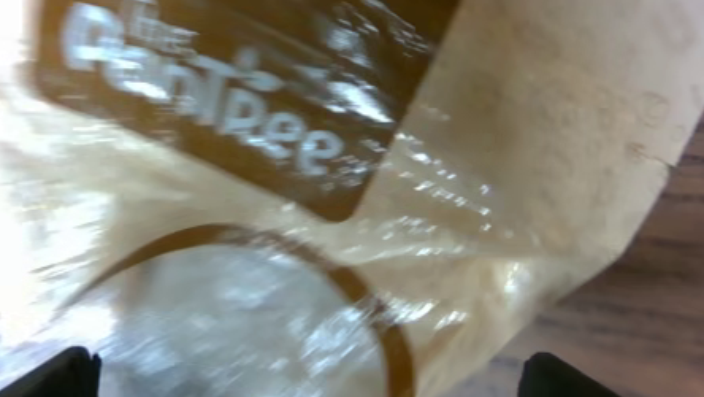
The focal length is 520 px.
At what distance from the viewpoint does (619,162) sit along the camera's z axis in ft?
0.323

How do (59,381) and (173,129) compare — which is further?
(173,129)

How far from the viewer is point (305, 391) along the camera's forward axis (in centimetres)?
11.3

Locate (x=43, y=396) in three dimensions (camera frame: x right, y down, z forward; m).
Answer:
(-0.048, 0.030, 0.077)

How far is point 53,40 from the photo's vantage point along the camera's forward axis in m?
0.105

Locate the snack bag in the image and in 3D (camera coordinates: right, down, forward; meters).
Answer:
(297, 143), at (-0.011, -0.011, 0.100)

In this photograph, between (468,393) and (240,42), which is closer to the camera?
(240,42)

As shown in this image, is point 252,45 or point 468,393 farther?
point 468,393

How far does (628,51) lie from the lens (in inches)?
3.63

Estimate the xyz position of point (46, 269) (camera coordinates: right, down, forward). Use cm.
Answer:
(-7.2, 1.7, 11.7)

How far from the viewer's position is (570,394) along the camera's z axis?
8.3 centimetres

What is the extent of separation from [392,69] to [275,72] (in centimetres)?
2.2

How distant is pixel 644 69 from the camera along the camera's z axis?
0.093 meters

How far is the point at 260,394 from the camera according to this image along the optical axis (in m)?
0.116

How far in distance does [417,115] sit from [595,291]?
0.173ft

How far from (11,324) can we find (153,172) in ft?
0.188

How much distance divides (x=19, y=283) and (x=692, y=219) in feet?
0.482

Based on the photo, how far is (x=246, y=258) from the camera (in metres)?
0.108
